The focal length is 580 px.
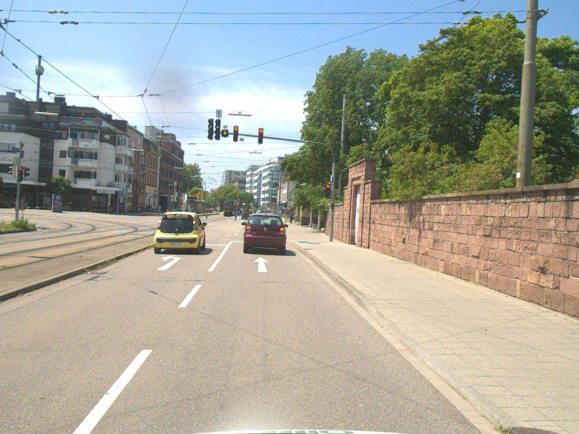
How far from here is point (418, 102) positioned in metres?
33.1

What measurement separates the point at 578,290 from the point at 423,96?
2232 centimetres

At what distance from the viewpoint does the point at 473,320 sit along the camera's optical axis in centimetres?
846

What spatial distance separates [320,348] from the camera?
6.85m

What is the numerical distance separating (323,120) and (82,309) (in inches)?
1473

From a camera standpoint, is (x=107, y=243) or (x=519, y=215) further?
(x=107, y=243)

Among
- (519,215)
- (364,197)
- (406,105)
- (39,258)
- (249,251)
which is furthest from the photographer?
(406,105)

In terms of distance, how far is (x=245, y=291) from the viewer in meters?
11.4

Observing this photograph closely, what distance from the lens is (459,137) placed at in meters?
31.3

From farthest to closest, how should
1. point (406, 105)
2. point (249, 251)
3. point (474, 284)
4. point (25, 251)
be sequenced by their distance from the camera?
1. point (406, 105)
2. point (249, 251)
3. point (25, 251)
4. point (474, 284)

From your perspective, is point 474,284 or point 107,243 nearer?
point 474,284

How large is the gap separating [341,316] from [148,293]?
3993 millimetres

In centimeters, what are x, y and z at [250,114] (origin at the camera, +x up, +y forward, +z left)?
(720, 4276, 289)

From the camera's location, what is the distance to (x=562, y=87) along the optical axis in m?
34.4

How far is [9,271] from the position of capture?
42.2 feet

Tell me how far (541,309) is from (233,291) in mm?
5464

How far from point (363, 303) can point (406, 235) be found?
936cm

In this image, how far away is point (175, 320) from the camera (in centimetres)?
828

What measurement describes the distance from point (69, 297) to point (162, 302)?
174 centimetres

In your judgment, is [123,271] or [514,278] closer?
[514,278]

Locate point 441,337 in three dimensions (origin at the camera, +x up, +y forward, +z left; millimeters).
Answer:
(-1443, 7383, -1905)

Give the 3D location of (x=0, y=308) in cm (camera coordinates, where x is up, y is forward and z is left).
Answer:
(-135, 898, 449)

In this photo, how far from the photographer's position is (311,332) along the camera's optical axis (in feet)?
25.0
